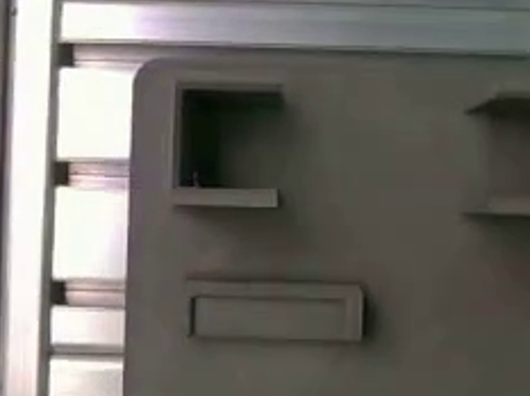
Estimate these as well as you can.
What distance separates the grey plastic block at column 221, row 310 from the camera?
0.284 m
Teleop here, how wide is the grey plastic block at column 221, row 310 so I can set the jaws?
0.018 m
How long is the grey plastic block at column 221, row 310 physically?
0.055 m
